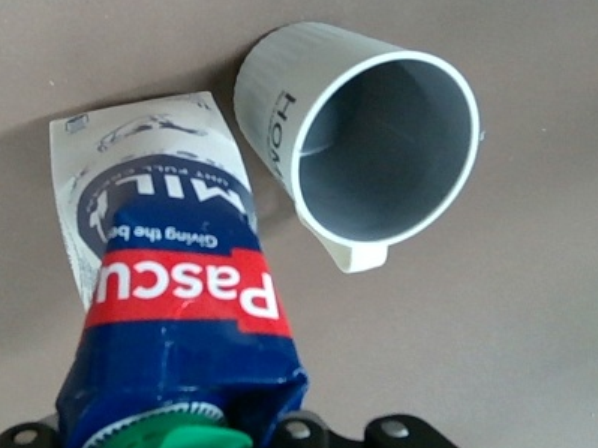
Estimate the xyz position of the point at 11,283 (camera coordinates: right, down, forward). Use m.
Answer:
(-0.154, 0.032, 0.299)

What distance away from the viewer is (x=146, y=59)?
271 millimetres

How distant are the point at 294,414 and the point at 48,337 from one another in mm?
252

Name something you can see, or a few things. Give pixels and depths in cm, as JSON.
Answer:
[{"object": "milk", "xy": [164, 318], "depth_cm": 11.2}]

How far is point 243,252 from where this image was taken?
0.137m

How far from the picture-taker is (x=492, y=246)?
412 millimetres

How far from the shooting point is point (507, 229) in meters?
0.410

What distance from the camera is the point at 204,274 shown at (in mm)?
125

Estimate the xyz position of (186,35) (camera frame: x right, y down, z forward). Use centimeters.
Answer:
(-5.5, -9.2, 27.3)

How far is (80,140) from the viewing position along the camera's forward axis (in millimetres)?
228

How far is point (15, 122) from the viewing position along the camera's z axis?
26.2 centimetres

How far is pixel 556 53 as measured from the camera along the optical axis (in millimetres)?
357

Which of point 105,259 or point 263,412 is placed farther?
point 105,259

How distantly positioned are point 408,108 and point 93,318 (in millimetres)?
198

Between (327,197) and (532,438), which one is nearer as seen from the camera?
(327,197)

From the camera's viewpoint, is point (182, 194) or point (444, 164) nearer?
point (182, 194)

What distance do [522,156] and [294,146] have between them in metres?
0.223

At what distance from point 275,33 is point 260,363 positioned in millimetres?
210
